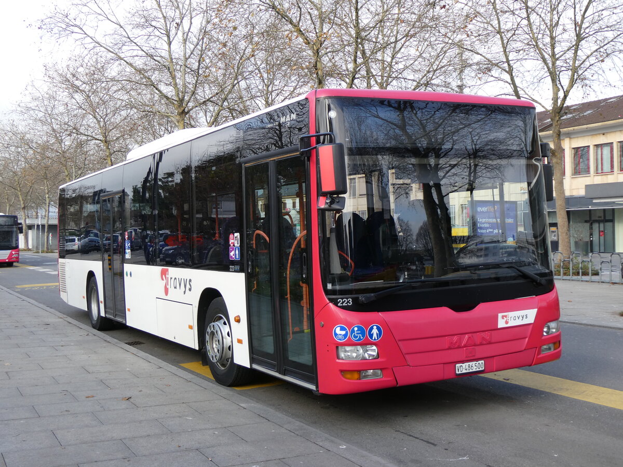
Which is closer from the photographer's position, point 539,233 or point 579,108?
point 539,233

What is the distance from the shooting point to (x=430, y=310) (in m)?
5.58

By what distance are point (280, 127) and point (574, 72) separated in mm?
19686

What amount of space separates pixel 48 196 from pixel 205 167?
2463 inches

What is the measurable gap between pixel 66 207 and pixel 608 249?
1252 inches

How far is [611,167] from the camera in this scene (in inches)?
1486

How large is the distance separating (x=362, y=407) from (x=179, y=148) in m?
4.32

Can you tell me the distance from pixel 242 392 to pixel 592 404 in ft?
12.0

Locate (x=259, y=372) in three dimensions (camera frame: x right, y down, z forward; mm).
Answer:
(-607, 1632, 7508)

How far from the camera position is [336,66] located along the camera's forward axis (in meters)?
21.1

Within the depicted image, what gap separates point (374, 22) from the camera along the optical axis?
67.3 ft

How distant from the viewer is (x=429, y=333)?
5551 mm

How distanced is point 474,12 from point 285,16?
696cm

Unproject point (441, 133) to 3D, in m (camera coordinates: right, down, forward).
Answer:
(1.19, -0.92, 5.86)

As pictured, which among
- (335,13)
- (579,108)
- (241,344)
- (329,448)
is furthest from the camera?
(579,108)

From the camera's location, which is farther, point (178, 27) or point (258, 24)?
point (178, 27)

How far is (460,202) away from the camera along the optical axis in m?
5.84

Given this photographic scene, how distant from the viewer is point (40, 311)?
1536 cm

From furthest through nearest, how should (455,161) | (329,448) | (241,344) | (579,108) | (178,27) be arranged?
(579,108)
(178,27)
(241,344)
(455,161)
(329,448)

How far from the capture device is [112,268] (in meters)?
11.5

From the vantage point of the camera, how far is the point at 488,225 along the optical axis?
19.4 ft

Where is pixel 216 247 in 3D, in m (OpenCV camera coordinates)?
(-1.11, 0.17, 7.45)

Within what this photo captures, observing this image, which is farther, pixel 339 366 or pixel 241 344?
pixel 241 344
